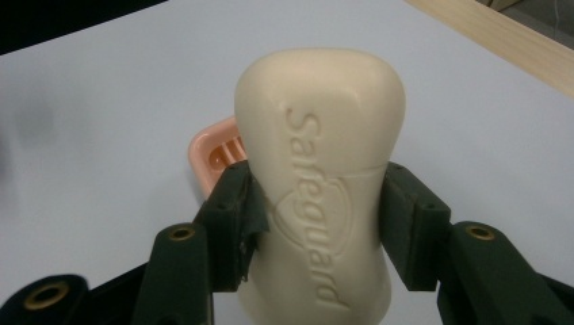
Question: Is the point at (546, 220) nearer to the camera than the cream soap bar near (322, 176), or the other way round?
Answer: cream soap bar near (322, 176)

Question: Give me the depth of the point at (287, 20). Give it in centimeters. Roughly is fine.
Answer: 31

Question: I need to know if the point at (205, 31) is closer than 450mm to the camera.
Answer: Yes

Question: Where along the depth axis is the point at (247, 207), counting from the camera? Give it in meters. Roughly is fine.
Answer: 0.08

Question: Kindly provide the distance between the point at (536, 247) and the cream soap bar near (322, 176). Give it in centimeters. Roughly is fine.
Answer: 18

